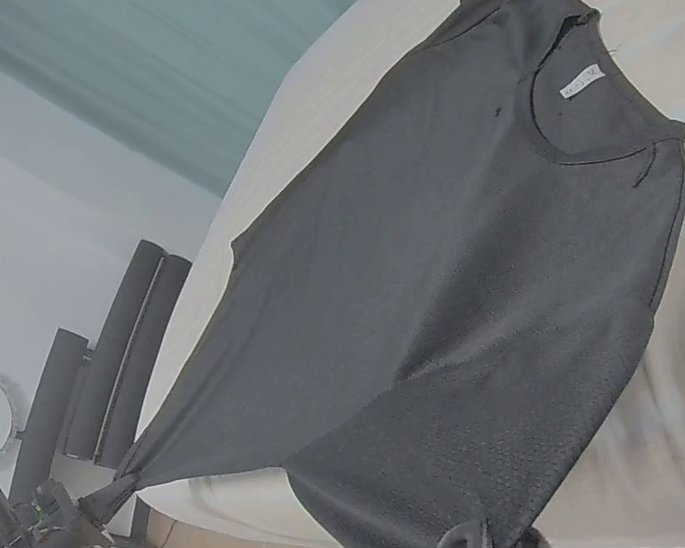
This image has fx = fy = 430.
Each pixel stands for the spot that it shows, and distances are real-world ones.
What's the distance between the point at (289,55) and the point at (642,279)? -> approximately 2.06 m
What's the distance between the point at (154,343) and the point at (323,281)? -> approximately 2.17 m
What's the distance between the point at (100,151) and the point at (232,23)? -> approximately 1.18 m
